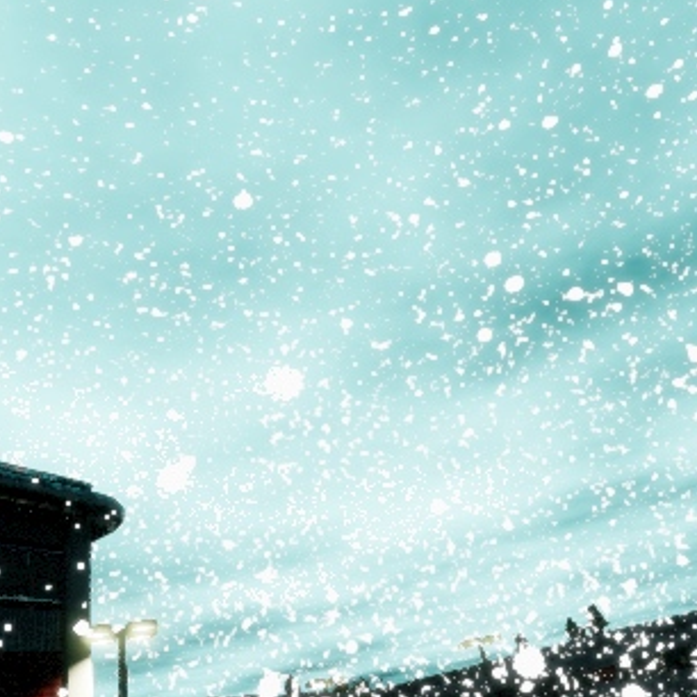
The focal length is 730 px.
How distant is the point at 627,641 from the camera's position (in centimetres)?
5756

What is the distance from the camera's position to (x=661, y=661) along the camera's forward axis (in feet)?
181

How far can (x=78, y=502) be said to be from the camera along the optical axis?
22.9 m

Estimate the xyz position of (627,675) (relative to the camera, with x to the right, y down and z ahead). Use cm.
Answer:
(2180, 2578, 5704)

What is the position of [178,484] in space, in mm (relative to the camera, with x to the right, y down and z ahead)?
(-716, 572, 3017)

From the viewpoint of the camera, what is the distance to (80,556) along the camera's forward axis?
2341cm

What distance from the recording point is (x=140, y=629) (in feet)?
73.2

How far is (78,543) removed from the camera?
23.6 metres

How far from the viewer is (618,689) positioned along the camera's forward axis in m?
56.9

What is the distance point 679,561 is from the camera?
11.8 meters

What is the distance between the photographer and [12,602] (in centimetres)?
2096

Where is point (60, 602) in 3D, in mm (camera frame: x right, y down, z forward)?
(-9030, 7957, 22296)
